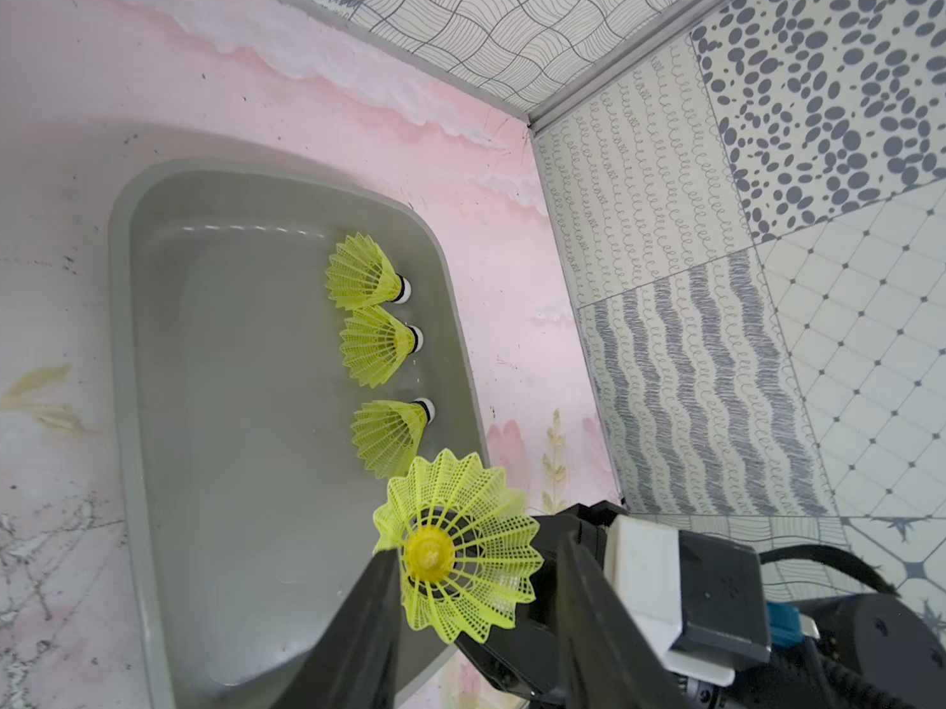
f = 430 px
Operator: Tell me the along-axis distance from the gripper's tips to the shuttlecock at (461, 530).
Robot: 60 millimeters
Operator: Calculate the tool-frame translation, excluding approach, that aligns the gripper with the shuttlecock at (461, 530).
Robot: 7 millimeters left, then 60 millimeters down
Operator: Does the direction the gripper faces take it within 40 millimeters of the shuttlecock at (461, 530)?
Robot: no
